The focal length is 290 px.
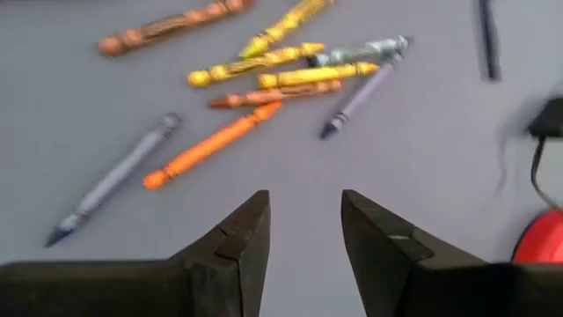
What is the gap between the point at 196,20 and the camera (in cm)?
16.0

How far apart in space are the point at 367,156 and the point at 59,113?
0.193m

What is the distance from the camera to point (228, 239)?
0.067m

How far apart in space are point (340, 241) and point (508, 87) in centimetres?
22.4

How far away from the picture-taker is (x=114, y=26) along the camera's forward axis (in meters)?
0.150

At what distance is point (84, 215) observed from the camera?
0.496 ft

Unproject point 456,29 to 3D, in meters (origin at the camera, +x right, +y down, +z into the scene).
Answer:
(0.150, -0.109, 0.241)

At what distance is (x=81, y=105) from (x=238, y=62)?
8.8 centimetres

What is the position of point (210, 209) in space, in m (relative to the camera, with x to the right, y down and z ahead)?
(-0.043, 0.032, 0.176)

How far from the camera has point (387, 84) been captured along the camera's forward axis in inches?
8.59

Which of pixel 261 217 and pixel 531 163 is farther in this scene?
pixel 531 163

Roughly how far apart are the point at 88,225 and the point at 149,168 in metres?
0.043

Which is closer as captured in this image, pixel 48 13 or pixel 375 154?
pixel 48 13

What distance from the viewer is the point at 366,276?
0.085 metres

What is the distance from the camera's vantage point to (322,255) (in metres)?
0.207

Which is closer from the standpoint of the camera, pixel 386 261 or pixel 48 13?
pixel 386 261

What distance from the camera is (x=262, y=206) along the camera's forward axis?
88 millimetres
